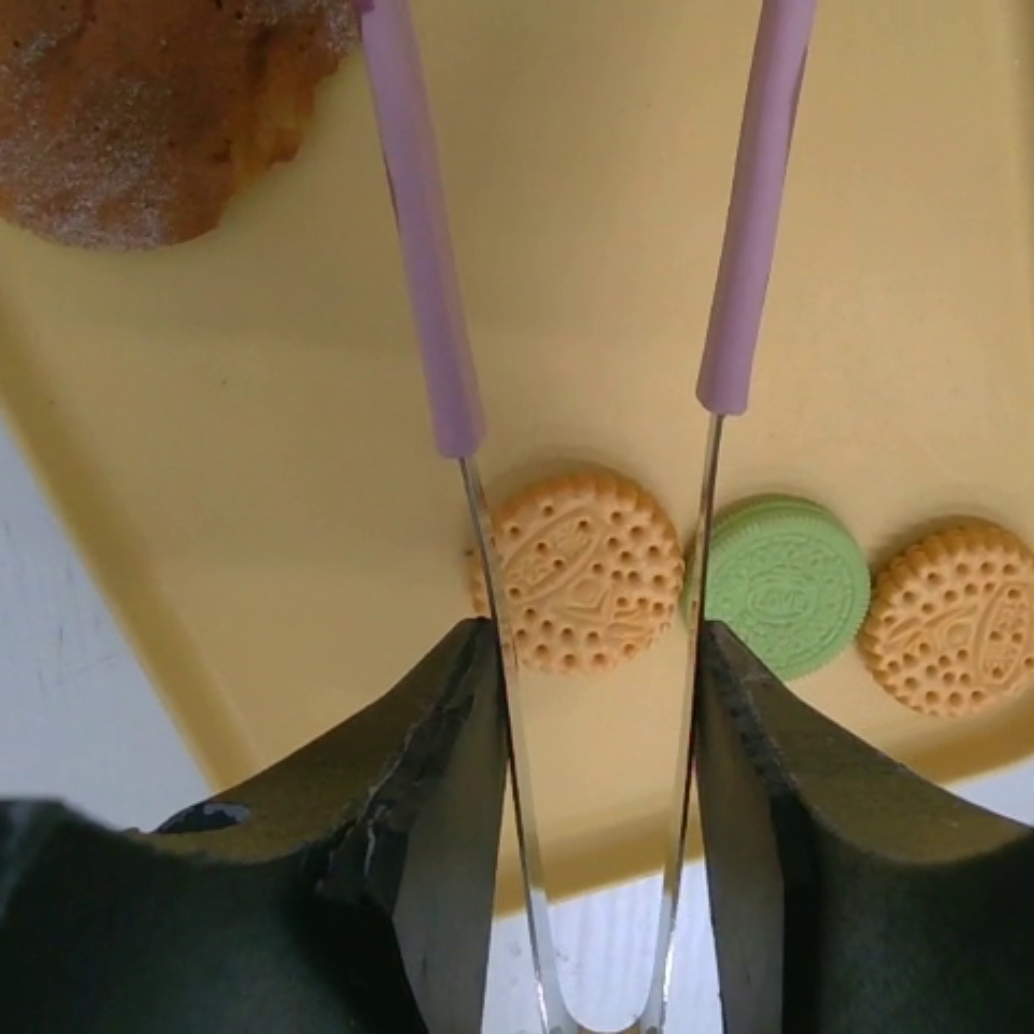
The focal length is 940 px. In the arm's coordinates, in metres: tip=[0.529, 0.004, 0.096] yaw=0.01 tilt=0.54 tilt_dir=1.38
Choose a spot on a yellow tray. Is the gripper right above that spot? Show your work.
Yellow tray: pixel (201, 375)
Going straight down, the gripper lands at: (572, 512)
Error right in the image ≈ -0.078 m
Error up in the image ≈ 0.030 m
Image right, in the arm's axes = (cos(yaw), sin(yaw)) = (cos(0.01), sin(0.01)) = (1.000, 0.010)
Image up, in the arm's axes = (-sin(yaw), cos(yaw)) = (-0.010, 1.000)
Move = error right × image right + error up × image up = -0.078 × (1.000, 0.010) + 0.030 × (-0.010, 1.000) = (-0.078, 0.029) m
Target = tip + move = (0.529, 0.004) + (-0.078, 0.029) = (0.451, 0.033) m
Length of the move = √((-0.078)² + 0.029²) = 0.083 m
Lined up (within 0.02 m)? 0.083 ≥ 0.02, so no
